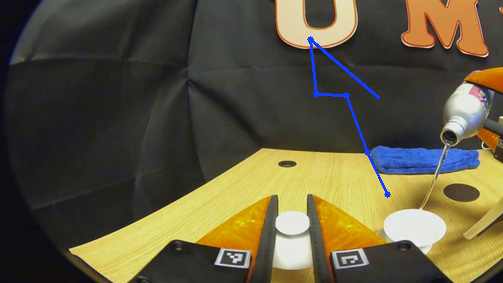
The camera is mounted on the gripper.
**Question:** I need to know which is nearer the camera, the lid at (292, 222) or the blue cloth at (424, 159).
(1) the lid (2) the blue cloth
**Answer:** (1) the lid

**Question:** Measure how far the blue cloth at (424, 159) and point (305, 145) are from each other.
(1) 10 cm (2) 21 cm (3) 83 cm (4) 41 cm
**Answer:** (4) 41 cm

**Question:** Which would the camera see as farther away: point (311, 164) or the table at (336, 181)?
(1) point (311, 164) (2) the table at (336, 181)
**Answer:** (1) point (311, 164)

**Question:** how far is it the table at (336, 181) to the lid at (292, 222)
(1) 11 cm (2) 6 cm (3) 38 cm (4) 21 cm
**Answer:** (3) 38 cm

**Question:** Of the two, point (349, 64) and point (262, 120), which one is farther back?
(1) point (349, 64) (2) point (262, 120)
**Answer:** (2) point (262, 120)

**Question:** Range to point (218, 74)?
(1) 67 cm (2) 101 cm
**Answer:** (1) 67 cm

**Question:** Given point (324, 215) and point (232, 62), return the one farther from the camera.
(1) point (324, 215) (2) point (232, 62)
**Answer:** (2) point (232, 62)

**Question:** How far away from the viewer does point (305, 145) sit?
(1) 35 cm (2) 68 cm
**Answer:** (2) 68 cm

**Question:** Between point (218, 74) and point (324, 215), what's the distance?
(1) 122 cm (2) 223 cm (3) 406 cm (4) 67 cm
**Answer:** (4) 67 cm

